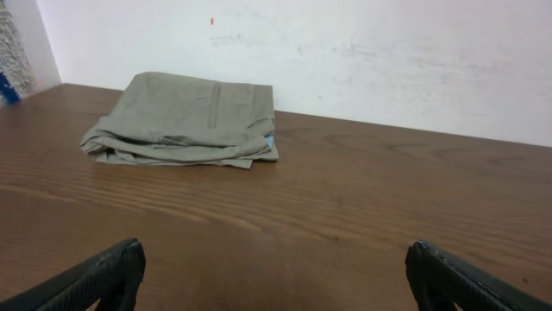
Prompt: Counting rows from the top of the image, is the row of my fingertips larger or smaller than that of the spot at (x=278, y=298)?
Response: smaller

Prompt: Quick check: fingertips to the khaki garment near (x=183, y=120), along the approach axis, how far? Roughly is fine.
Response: 39 centimetres

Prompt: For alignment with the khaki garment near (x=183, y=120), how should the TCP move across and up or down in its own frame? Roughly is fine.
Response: 16 centimetres to the left, 8 centimetres down

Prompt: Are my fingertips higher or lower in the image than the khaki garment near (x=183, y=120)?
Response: lower

